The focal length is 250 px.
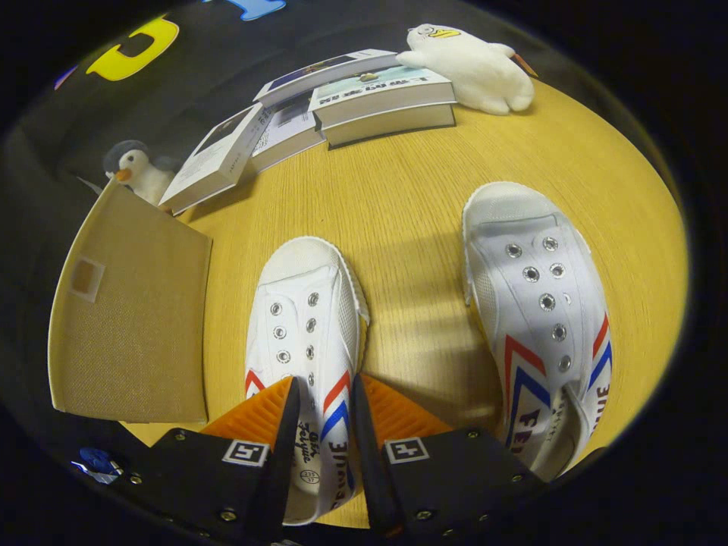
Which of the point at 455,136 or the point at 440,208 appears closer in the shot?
the point at 440,208

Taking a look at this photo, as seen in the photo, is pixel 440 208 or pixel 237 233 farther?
pixel 237 233

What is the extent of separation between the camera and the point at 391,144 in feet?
0.83

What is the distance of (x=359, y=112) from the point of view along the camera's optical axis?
9.06 inches

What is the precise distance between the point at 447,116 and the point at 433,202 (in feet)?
0.49

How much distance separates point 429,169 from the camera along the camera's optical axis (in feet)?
0.73

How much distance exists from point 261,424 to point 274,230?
22.7 cm

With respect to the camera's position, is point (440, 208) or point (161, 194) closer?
point (440, 208)

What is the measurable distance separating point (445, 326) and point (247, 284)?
0.20 meters

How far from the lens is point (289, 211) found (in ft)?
0.86

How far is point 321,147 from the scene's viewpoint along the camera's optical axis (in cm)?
29.7

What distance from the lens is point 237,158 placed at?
0.917 ft

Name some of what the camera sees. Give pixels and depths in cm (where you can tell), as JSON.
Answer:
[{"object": "wooden table", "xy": [410, 197], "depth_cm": 21.6}, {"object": "white plush toy", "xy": [475, 68]}, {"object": "storage box", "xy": [133, 318], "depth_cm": 14.7}, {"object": "small penguin plush", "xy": [137, 173], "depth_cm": 27.6}]

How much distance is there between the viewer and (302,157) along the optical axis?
304mm

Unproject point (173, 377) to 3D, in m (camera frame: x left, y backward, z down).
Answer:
(0.178, -0.165, 0.115)

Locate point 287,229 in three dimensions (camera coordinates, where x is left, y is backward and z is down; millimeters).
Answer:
(81, -252, -54)

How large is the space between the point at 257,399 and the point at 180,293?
0.19 metres

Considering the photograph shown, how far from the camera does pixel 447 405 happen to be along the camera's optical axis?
0.466 ft
